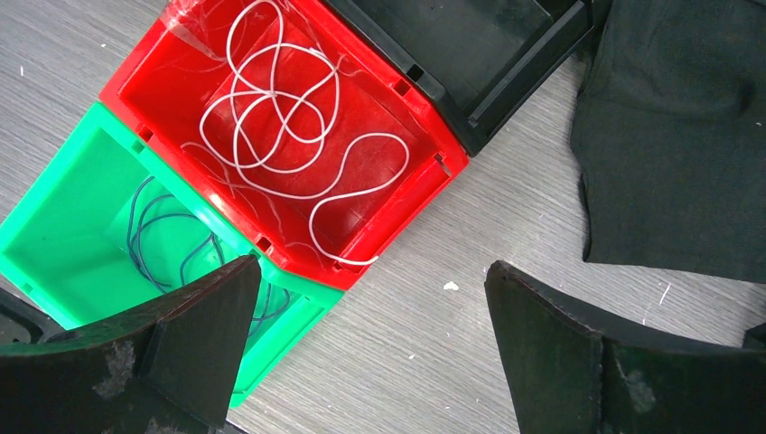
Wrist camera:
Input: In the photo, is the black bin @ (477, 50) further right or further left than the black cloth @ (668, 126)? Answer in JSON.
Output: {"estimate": "left"}
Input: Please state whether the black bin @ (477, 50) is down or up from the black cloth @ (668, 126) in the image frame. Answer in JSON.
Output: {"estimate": "up"}
